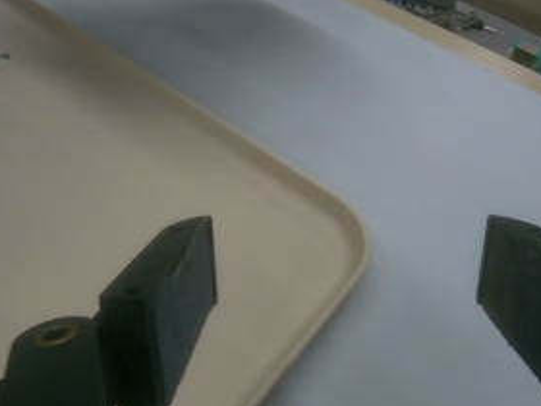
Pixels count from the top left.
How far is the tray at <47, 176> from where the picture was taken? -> 21.0 cm
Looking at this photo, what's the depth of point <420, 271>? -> 20.0 cm
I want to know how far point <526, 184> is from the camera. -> 25.6 cm
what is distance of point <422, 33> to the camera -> 43.6 cm
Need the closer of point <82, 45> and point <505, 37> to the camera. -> point <82, 45>
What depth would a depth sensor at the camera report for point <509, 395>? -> 16.4 cm
